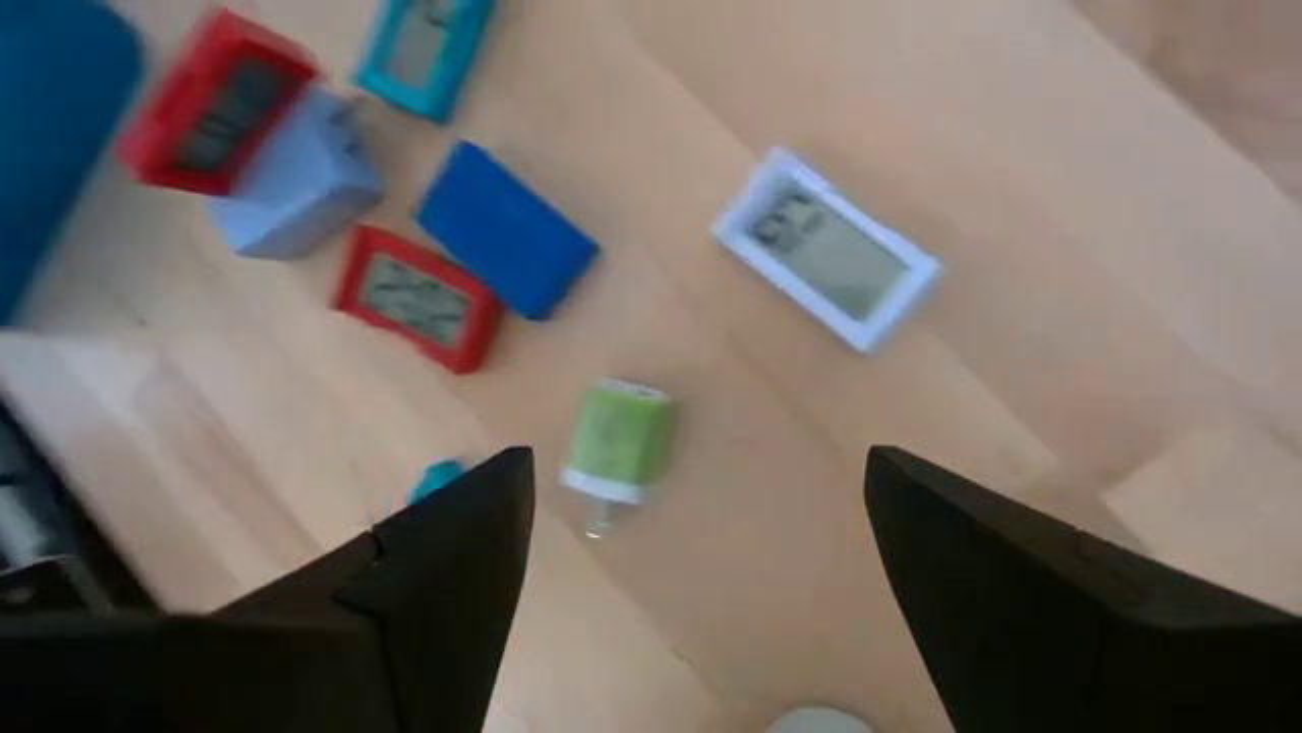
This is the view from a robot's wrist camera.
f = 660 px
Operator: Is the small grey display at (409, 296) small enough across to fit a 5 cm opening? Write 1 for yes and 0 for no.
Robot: 1
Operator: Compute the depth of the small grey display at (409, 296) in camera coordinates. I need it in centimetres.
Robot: 24.8 cm.
